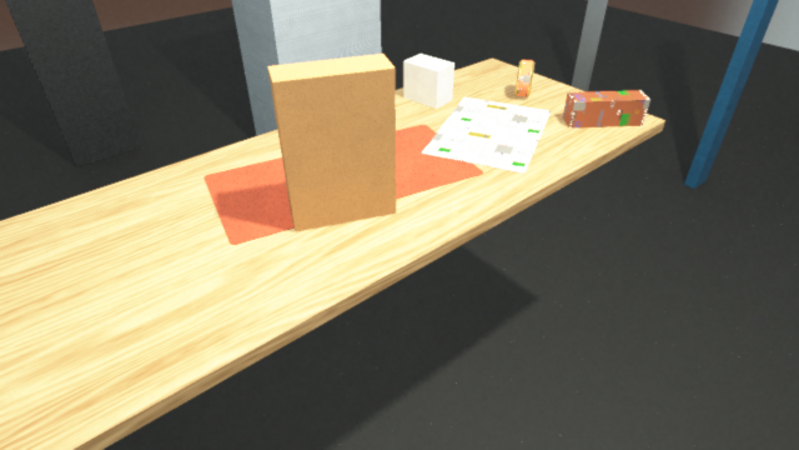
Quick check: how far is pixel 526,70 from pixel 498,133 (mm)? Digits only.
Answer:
207
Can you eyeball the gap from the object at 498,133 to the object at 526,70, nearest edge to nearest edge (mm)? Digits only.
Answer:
37
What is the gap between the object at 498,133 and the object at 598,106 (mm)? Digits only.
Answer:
30
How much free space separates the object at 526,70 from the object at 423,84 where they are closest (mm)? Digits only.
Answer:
149
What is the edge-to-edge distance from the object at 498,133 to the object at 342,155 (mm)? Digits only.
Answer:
169
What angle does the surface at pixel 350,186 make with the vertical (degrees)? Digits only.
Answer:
0
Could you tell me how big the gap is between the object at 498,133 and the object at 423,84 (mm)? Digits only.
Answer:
23
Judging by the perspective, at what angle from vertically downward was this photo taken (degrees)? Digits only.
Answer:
53
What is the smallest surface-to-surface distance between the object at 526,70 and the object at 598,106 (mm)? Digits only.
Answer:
107
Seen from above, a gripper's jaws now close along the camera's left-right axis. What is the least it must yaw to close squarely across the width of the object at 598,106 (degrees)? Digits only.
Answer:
87
